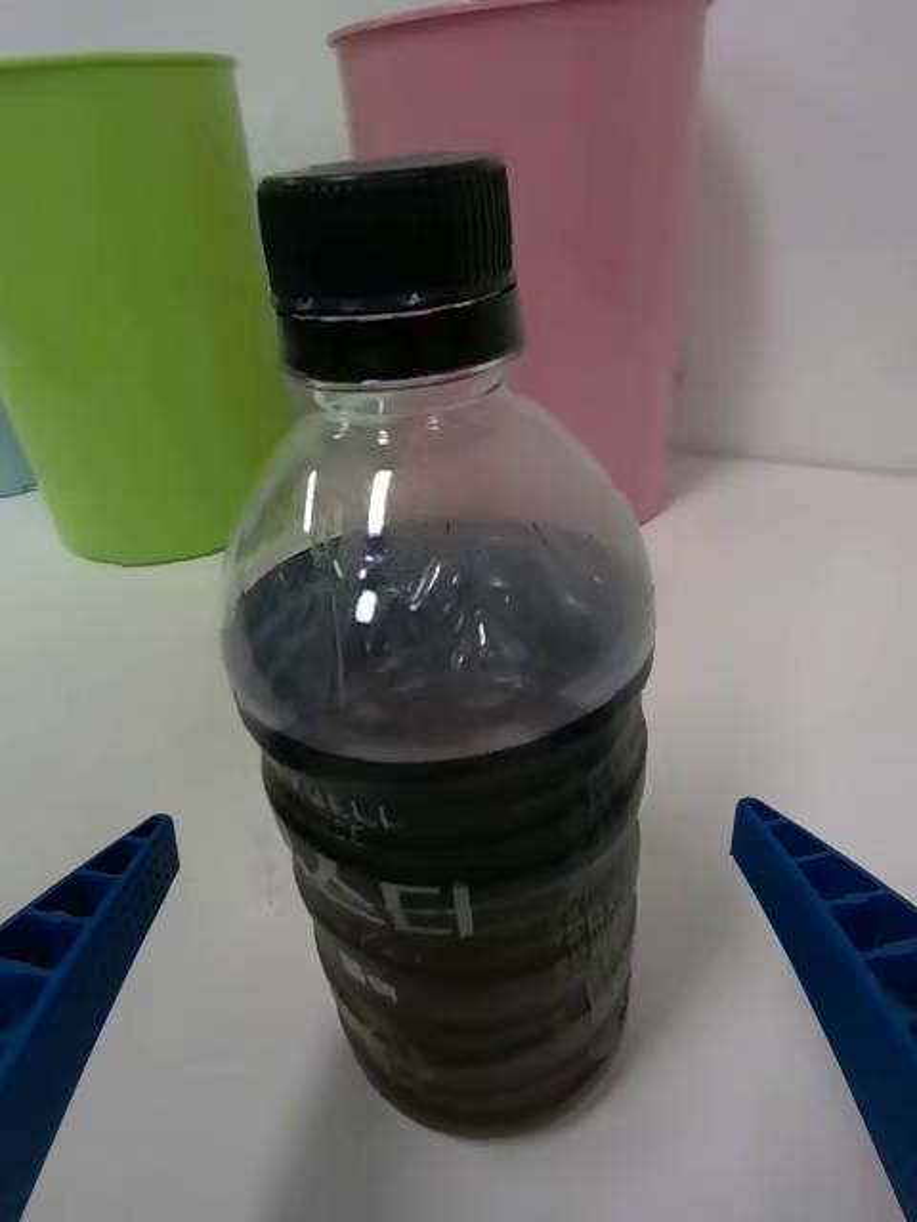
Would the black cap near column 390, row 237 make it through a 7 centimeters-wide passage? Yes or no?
yes
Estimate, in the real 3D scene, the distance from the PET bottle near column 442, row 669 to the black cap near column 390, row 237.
49 millimeters
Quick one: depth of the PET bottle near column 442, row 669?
94 millimeters
